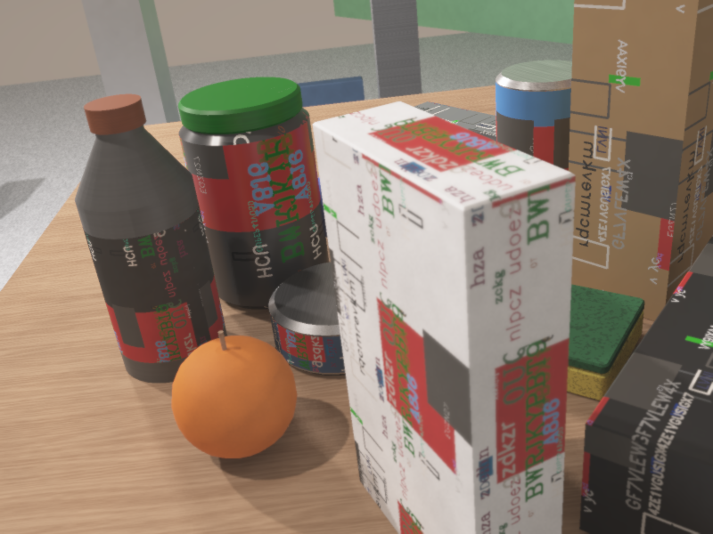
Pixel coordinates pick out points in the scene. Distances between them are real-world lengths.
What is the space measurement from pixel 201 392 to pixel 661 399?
20.3cm

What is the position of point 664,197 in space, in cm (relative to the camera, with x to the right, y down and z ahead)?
(17.0, -3.9, 41.8)

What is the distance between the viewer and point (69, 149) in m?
3.502

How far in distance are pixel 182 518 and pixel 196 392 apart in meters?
0.059

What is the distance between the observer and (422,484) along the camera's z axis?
28.7cm

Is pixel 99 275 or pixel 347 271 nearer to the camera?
pixel 347 271

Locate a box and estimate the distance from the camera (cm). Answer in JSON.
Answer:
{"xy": [450, 319], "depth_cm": 22.4}

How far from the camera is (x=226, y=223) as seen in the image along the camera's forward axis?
0.481 m

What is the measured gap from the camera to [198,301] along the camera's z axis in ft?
1.443

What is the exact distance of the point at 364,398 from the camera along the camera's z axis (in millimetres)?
319

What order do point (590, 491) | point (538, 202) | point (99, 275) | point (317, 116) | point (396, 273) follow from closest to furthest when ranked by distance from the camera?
1. point (538, 202)
2. point (396, 273)
3. point (590, 491)
4. point (99, 275)
5. point (317, 116)

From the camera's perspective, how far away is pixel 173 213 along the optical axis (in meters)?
0.411

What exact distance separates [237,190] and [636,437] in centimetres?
27.9

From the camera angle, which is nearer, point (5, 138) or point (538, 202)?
point (538, 202)

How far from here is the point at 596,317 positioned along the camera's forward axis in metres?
0.423

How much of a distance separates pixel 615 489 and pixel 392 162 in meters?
0.167

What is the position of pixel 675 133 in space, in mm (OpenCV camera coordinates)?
(168, -70, 399)

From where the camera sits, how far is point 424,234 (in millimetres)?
223
